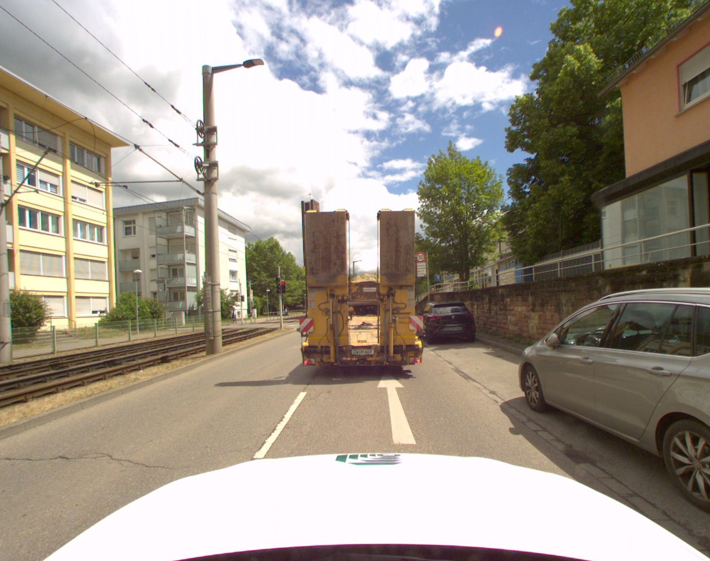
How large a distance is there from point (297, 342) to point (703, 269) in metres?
13.4

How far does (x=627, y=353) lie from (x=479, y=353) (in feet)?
25.8

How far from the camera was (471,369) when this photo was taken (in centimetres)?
879

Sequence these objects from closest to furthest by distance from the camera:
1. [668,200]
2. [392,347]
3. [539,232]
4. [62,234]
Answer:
[392,347] < [668,200] < [539,232] < [62,234]

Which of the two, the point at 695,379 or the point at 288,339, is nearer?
the point at 695,379

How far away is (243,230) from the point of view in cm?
5608

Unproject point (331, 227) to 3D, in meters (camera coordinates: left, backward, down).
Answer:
(0.48, -8.27, -1.07)

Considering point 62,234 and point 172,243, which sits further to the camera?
point 172,243

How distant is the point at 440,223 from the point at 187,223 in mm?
33231

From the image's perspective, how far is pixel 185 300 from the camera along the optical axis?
4378 cm

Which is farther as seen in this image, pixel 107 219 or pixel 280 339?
pixel 107 219

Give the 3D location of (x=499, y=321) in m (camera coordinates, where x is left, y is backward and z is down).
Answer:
(-5.36, -14.61, 1.51)

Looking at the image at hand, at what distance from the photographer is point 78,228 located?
28393 millimetres

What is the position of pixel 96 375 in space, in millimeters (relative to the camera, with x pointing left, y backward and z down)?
(6351, -9807, 2333)

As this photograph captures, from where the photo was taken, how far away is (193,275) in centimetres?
4529

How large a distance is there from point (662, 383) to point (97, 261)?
1348 inches

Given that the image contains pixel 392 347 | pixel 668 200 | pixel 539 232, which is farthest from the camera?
pixel 539 232

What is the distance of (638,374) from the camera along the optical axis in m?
3.32

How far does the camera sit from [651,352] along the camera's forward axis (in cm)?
326

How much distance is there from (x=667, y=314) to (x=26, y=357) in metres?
19.0

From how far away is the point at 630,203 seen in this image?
11.8 metres

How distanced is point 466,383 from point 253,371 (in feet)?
16.1

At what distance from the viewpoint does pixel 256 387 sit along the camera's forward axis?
292 inches
